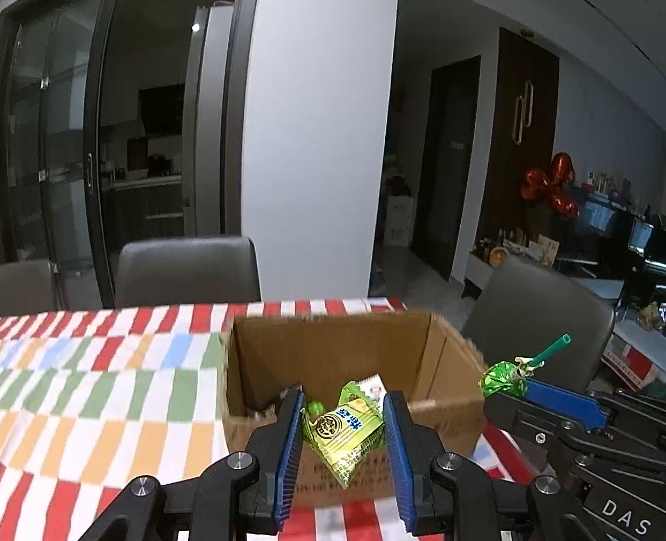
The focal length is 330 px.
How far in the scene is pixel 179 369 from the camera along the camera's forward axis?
1.518ft

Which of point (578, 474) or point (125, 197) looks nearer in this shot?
point (578, 474)

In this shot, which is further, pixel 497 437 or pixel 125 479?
pixel 497 437

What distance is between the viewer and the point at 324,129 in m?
1.299

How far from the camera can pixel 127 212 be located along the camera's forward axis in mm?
3002

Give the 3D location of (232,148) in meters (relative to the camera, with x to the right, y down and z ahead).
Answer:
(-0.414, -0.516, 1.260)

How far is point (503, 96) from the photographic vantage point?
2040 millimetres

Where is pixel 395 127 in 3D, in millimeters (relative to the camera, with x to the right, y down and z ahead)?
(760, -1814, 3821)

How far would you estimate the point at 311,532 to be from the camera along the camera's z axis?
0.800 feet

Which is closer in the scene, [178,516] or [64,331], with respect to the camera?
[178,516]

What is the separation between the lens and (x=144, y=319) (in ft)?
1.950

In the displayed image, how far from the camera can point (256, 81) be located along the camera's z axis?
3.827ft

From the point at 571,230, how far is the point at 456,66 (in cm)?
189.5

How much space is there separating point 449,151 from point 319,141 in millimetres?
2088

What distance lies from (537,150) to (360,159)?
1842mm

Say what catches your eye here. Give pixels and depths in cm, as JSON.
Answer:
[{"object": "yellow-green snack packet", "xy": [345, 432], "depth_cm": 10.9}, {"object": "checked cloth", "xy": [80, 419], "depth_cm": 33.0}, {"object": "open cardboard box", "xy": [442, 351], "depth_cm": 35.2}]

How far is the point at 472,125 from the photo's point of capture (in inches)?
97.22

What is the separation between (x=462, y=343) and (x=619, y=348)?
6.217 feet
